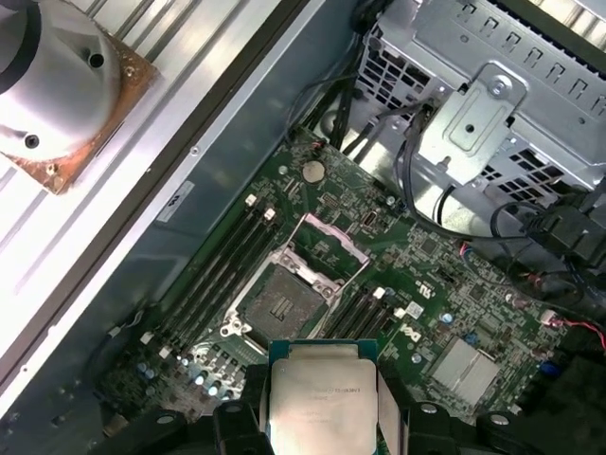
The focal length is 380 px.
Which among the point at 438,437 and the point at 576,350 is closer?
the point at 438,437

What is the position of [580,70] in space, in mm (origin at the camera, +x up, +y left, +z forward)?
(112, -196, 260)

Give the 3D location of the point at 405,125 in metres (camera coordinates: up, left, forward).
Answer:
(0.099, -0.098, 0.353)

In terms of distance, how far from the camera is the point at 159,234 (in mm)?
239

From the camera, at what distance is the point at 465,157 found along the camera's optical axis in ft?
0.847

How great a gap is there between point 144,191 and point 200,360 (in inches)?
7.65

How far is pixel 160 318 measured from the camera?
33.1 centimetres

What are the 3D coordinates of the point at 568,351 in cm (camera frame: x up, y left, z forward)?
(-10.2, -22.7, 31.6)

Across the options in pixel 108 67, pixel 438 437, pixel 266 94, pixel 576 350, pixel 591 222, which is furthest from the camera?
pixel 108 67

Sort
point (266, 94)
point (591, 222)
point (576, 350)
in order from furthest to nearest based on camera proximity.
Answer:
point (576, 350) → point (591, 222) → point (266, 94)

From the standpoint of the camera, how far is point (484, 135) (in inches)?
10.21

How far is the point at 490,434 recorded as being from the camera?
0.101m

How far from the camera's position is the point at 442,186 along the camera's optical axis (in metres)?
0.353

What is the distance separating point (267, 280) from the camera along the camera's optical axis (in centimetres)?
33.1

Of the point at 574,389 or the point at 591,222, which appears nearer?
the point at 591,222

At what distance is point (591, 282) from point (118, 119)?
16.81 inches

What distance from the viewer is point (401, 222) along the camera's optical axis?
13.29 inches

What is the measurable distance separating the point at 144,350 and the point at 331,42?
0.992 ft

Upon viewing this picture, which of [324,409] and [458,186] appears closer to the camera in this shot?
[324,409]

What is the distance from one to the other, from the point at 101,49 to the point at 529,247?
16.69 inches

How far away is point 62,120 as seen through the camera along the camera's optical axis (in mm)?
323

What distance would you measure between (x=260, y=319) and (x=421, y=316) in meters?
0.142

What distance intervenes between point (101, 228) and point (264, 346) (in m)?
0.186
